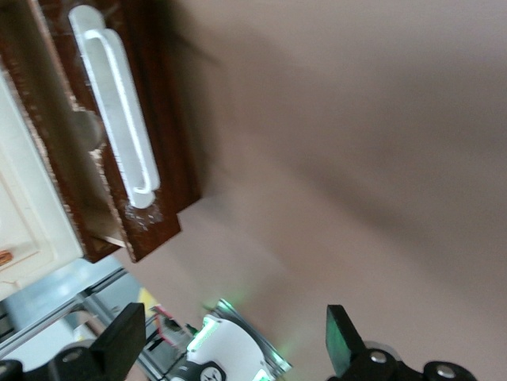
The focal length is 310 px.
**Question:** How far is the white loop handle at pixel (120,120) from the end effector fingertips?
**Answer:** Around 26.5 centimetres

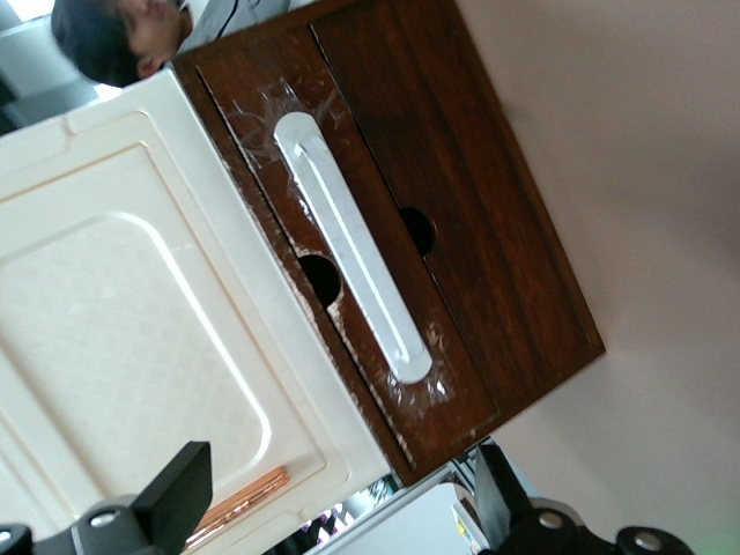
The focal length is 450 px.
**Question:** How far is the handle at pixel (347,243) from the end effector fingertips?
**Answer:** Around 16.9 centimetres

